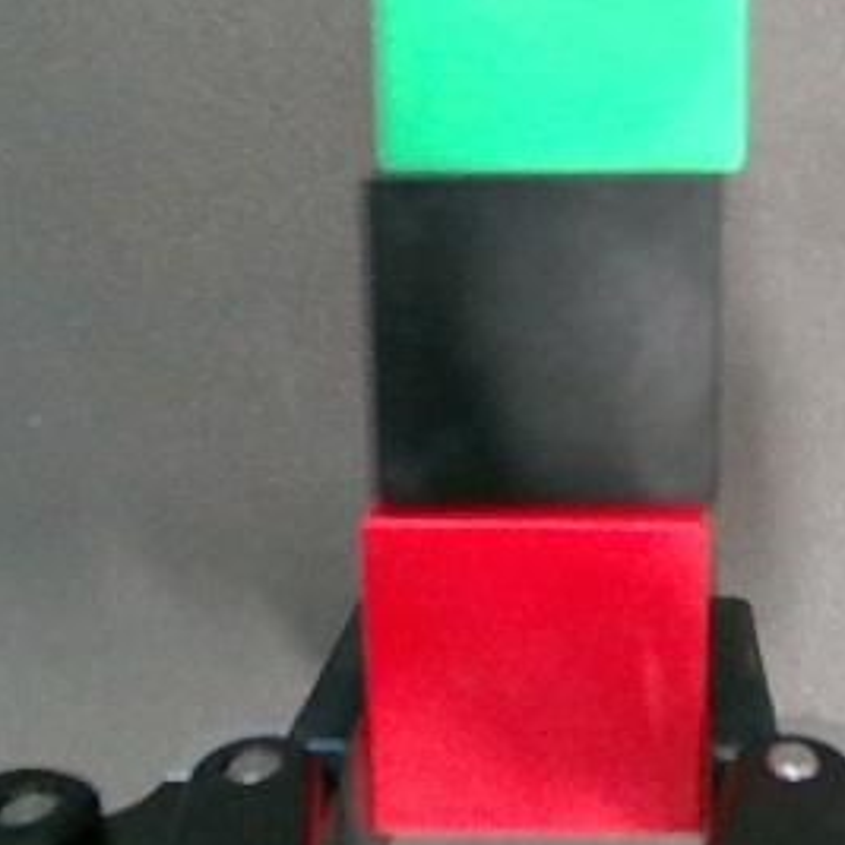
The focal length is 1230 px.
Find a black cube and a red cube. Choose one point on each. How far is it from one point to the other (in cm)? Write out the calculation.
Black cube: at (542, 330), depth ≈ 12.8 cm
Red cube: at (536, 663), depth ≈ 12.7 cm
Gap across the image ≈ 3.4 cm
Depth gap = 12.8 − 12.7 = 0.1 cm
Distance = √(gap across the image² + depth gap²) = √(3.4² + 0.1²) = 3.4 cm
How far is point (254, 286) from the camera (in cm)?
16.0
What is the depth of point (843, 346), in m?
0.164
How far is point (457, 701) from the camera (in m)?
0.127
